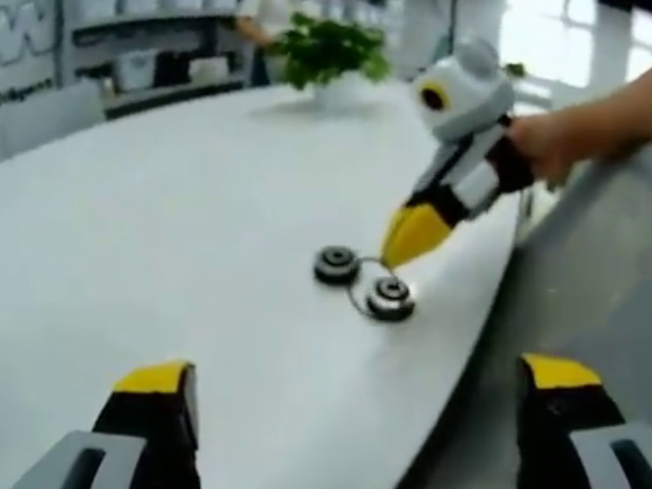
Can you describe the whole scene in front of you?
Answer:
A large white table with a curved edge fills most of the view, and two round dark and metallic pieces sit on it with a thin ring-like loop between them. On the right, a person's hand holds a white and black device with a yellow tip close to those pieces. Behind the table are a green plant, some shelves and bright windows.
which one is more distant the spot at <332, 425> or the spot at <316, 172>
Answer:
spot at <316, 172>
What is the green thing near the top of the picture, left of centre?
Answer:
A leafy plant
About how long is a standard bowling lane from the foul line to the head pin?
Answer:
It is about 18.3 metres, or 60 feet, from the foul line to the head pin.
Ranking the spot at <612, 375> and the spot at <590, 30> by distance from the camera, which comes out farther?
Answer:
spot at <590, 30>
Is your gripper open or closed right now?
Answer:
Open
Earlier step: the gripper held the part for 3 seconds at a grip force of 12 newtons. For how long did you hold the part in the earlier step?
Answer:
3 seconds
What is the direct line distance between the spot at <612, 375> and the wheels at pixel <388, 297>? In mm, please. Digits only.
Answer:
187
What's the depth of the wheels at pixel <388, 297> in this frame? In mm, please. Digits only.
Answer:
266
